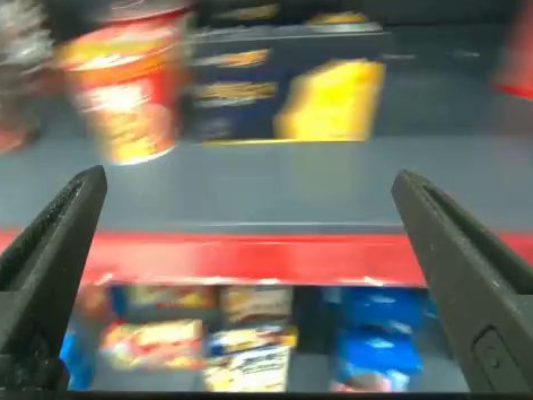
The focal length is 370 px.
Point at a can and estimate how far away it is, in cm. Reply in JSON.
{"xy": [119, 61], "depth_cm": 28.7}
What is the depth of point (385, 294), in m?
0.55
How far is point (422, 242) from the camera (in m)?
0.11
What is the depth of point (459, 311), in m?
0.09
